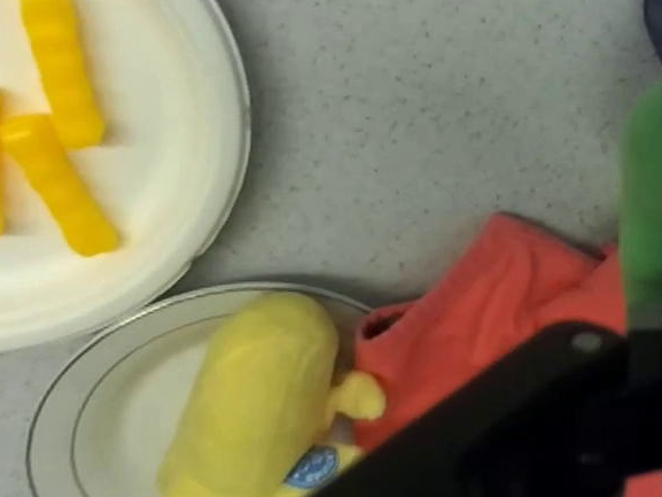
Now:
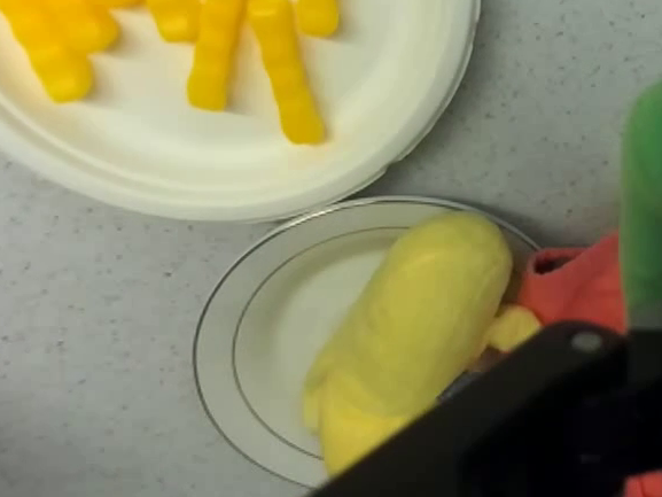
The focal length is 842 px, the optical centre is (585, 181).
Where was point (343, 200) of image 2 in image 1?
[157, 299]
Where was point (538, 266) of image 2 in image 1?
[368, 331]
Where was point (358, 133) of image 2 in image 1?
[156, 231]
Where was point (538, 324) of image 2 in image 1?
[383, 384]
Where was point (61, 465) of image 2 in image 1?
out of view
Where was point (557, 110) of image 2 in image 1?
[363, 171]
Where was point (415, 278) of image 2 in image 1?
[232, 372]
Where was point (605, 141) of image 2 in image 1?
[420, 191]
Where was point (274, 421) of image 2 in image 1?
out of view
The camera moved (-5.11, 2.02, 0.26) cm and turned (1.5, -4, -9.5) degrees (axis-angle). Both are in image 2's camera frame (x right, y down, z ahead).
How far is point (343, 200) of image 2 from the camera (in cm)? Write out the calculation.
In image 1: (157, 299)
Lens distortion: small
Corrected for the turn = (157, 299) rotated by (-1.5, 4, 9.5) degrees = (212, 252)
Parallax in x = 212 - 343 = -131 px
Pixels from centre = 212 - 585 = -373 px
Depth = (focal length * move right - pixels from centre * move ahead) / parallax = (842 * (-5.11) - (-373) * 0.26) / (-131) = (-4302.62 - (-96.98)) / (-131) = -4205.64 / (-131) = 32.1 cm
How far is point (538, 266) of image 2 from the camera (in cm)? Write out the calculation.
In image 1: (368, 331)
Lens distortion: small
Corrected for the turn = (368, 331) rotated by (-1.5, 4, 9.5) degrees = (405, 318)
Parallax in x = 405 - 538 = -133 px
Pixels from centre = 405 - 585 = -180 px
Depth = (focal length * move right - pixels from centre * move ahead) / parallax = (842 * (-5.11) - (-180) * 0.26) / (-133) = (-4302.62 - (-46.8)) / (-133) = -4255.82 / (-133) = 32.0 cm
